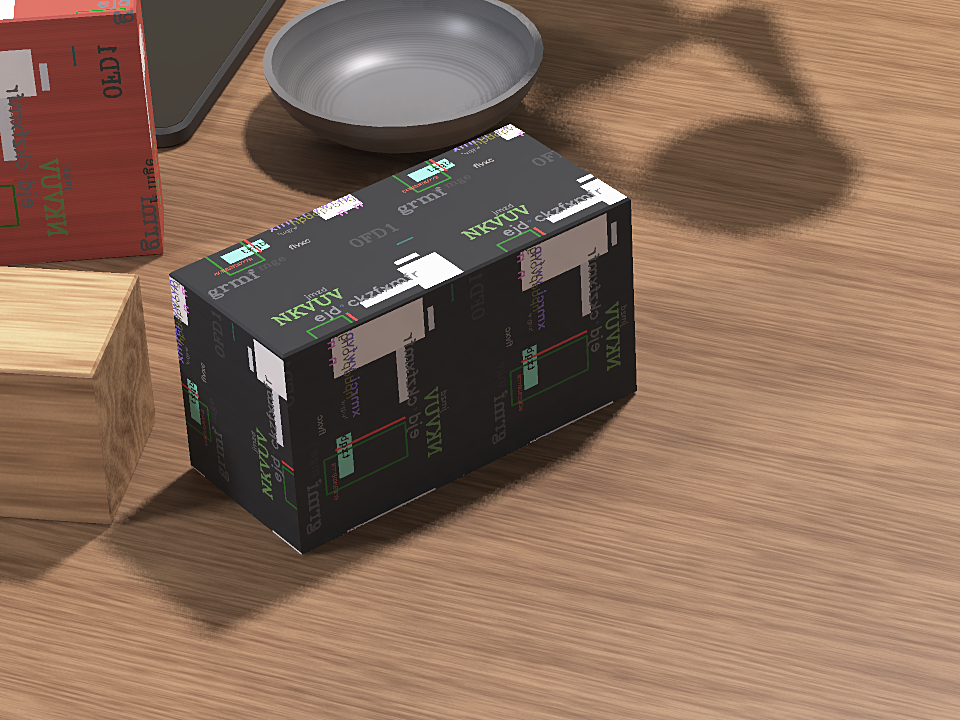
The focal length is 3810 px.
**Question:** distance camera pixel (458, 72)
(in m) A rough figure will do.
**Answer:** 1.4 meters.

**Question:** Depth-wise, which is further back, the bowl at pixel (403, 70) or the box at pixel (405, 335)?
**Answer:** The bowl.

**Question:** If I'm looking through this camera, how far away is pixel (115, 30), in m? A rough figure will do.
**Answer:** 1.2 meters.

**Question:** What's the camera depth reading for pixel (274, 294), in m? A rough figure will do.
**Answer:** 1.1 meters.

